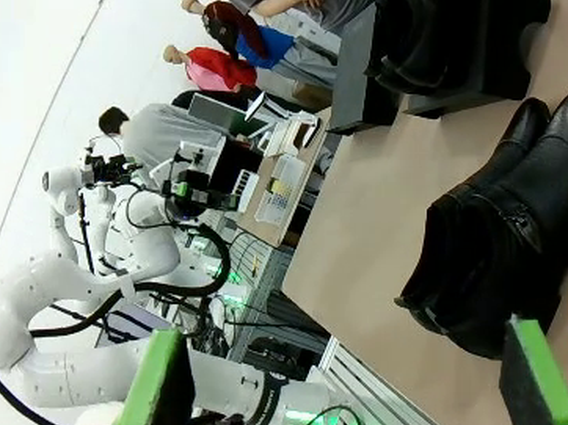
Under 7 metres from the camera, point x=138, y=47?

Yes

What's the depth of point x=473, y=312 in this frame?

Approx. 0.46 metres

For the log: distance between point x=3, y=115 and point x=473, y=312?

Approx. 3.84 metres

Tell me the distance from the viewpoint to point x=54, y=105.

Approx. 3.66 metres

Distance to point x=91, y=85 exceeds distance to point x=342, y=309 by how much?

Approx. 2.79 metres

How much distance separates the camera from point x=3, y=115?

Approx. 3.58 metres

